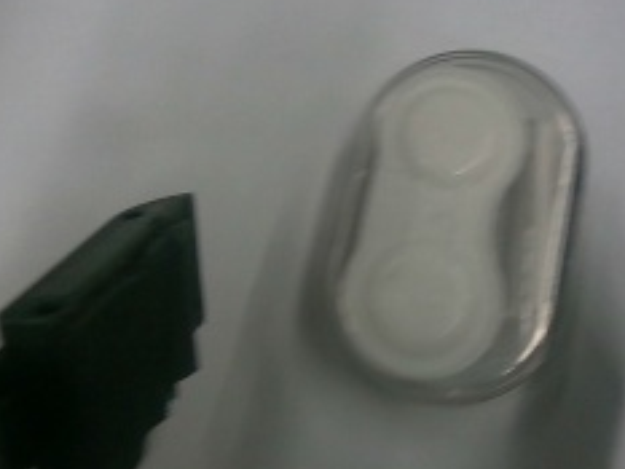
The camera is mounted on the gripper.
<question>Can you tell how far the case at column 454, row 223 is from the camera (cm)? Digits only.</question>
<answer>9.7</answer>
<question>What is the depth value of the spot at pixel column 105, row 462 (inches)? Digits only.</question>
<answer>2.9</answer>
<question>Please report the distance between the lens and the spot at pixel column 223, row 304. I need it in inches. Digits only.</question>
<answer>4.6</answer>
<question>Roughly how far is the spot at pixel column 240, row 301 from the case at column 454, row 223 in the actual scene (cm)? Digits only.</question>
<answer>4.5</answer>
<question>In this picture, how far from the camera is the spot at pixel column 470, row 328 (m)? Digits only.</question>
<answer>0.094</answer>
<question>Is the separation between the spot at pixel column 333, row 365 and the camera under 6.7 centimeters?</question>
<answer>no</answer>
